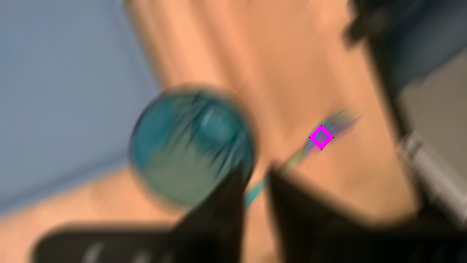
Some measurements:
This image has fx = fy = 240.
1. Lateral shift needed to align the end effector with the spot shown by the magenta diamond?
right: 10.4 cm
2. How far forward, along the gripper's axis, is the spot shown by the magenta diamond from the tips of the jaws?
about 20.0 cm
